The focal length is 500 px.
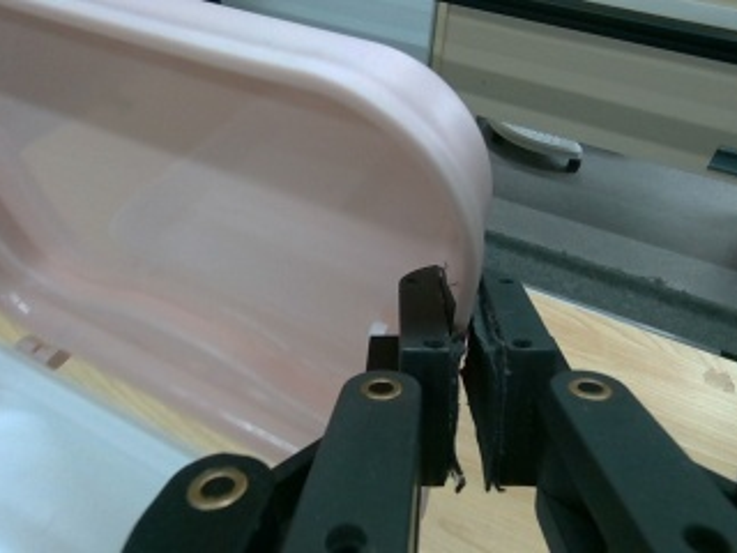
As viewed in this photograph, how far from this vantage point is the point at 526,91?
4.410 feet

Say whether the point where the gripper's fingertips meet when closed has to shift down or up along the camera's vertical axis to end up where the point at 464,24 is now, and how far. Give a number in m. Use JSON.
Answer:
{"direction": "up", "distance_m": 0.679}

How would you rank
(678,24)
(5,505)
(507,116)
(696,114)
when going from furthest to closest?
(507,116), (696,114), (678,24), (5,505)

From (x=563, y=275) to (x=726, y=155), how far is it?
50.6 centimetres

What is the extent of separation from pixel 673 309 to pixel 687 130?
0.476 metres

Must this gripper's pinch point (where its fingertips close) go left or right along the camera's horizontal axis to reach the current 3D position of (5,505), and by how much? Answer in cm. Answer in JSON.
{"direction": "left", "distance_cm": 22.1}

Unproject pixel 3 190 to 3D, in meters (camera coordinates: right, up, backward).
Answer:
(-0.136, 0.032, -0.199)

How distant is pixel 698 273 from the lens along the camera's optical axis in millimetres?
1422

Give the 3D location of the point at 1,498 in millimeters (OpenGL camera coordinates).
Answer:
(-206, -126, -301)

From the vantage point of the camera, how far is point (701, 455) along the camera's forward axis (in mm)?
339

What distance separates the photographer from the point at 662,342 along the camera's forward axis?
1.382 feet

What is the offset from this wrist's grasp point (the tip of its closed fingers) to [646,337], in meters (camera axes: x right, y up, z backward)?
(0.229, -0.048, -0.314)

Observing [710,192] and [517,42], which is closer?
[517,42]

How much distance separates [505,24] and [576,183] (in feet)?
2.386

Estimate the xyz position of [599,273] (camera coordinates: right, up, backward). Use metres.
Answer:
(0.677, 0.010, -1.408)

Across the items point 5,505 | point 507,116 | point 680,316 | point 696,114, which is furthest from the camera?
point 507,116

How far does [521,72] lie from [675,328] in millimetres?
796

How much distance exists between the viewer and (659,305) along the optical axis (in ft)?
4.319

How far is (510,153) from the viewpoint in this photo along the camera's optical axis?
1.922m

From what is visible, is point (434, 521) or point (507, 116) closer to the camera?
point (434, 521)

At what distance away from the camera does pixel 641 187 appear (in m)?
1.775

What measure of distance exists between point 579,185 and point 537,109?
0.522 metres

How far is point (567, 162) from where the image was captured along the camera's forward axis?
186.2 cm

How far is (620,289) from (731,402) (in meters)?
1.074

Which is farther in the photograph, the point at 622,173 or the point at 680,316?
the point at 622,173

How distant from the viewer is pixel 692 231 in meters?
1.583

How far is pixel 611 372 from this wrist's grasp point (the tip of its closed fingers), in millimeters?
343
